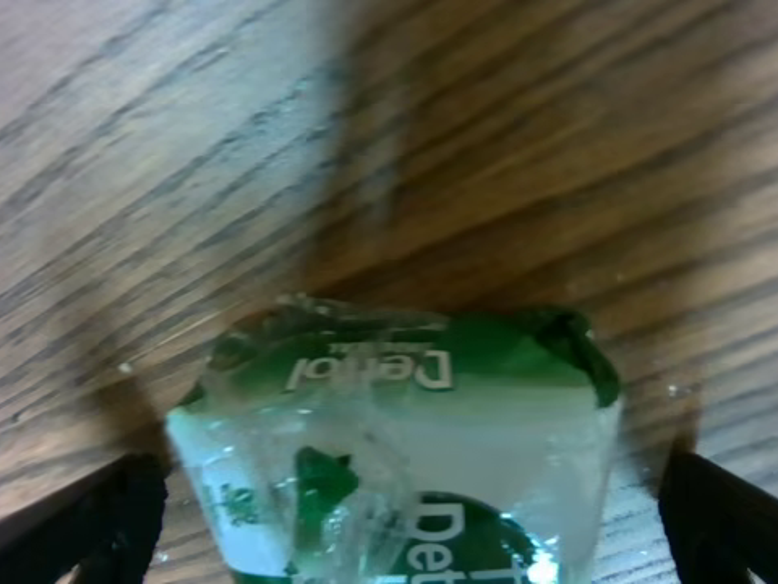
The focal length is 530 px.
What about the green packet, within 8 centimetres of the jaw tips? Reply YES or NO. YES.
